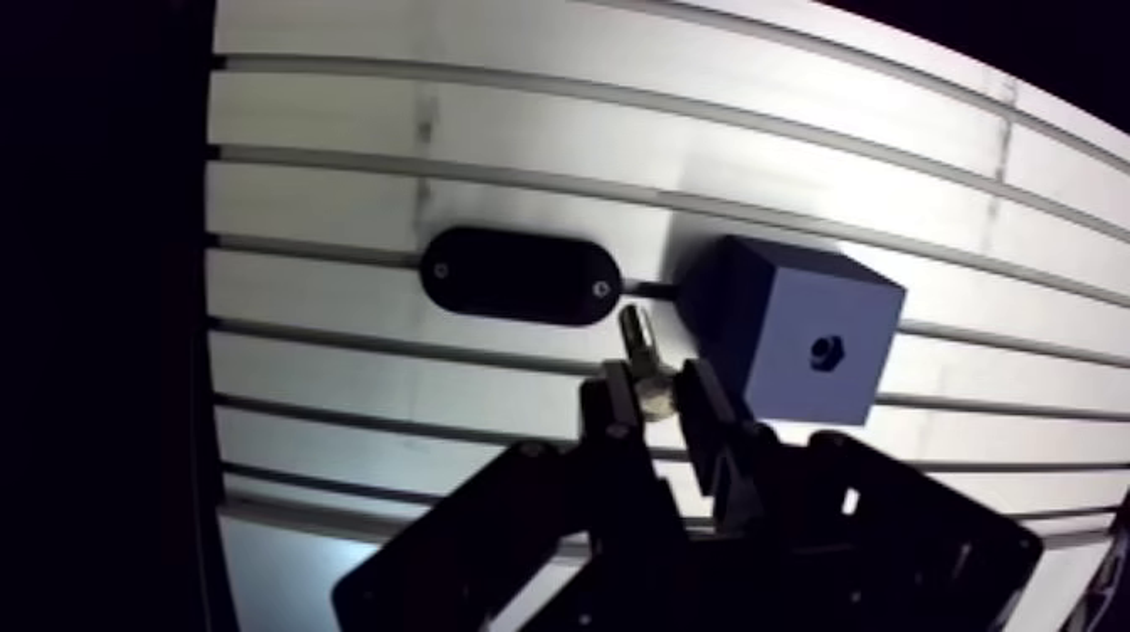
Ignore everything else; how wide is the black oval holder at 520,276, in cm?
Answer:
approximately 4.5 cm
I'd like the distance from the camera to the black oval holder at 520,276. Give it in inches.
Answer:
approximately 12.8 in
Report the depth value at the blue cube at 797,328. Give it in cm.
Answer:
approximately 27.8 cm
